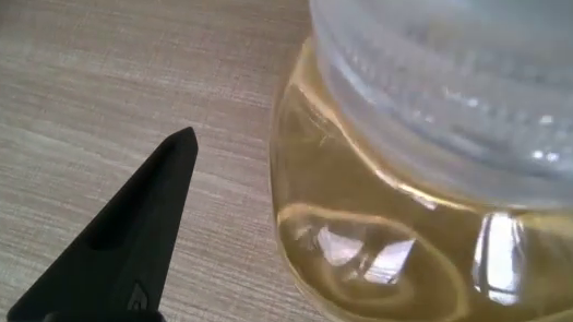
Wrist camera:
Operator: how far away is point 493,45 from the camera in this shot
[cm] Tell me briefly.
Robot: Approximately 21.2 cm.
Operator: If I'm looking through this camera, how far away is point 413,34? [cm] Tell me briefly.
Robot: Roughly 22.0 cm from the viewpoint.
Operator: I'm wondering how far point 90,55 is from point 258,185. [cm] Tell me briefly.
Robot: Straight line: 15.6 cm.
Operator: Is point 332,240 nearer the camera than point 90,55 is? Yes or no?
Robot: yes
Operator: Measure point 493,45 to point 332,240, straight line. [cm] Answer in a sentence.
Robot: I'd say 15.8 cm.
